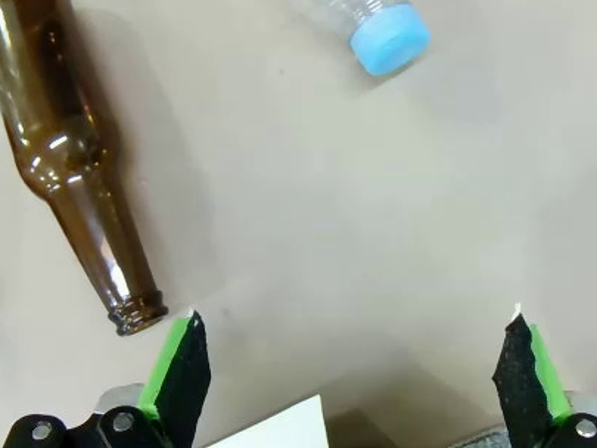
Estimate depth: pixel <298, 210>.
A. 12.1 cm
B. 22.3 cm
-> B
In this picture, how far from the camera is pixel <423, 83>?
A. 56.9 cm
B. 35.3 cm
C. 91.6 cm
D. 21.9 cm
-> D
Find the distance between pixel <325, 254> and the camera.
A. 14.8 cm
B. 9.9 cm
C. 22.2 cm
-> C
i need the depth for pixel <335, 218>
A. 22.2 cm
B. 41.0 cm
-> A
